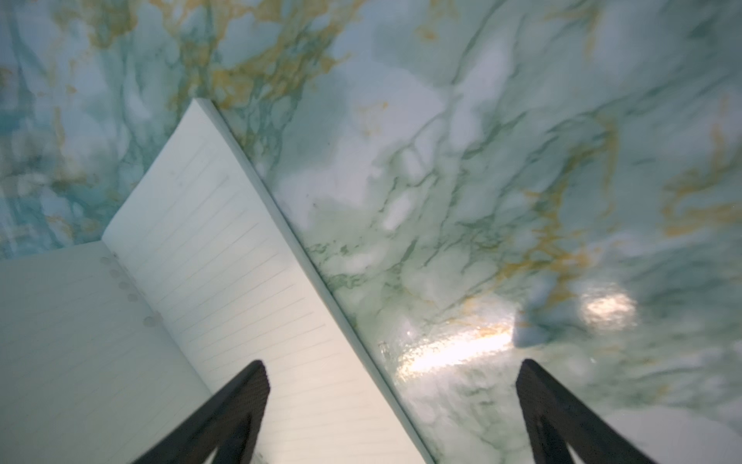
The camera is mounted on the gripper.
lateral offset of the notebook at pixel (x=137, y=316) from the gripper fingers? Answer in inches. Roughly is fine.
7 in left
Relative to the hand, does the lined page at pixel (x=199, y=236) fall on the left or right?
left
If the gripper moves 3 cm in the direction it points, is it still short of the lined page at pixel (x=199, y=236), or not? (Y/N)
Y
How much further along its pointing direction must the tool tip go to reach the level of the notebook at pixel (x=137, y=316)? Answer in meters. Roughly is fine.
0.07 m
